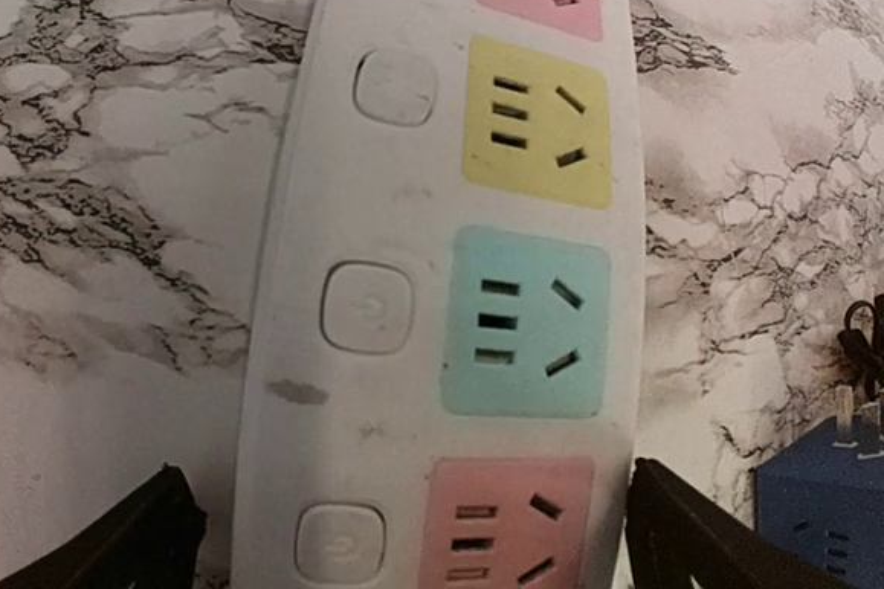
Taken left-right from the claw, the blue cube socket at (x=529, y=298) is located 2 cm right.
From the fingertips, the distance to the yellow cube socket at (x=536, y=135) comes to 8 cm.
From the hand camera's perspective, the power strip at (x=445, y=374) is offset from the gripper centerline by 3 cm up.
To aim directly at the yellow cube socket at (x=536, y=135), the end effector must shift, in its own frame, up.
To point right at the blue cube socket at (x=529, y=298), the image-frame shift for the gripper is up.
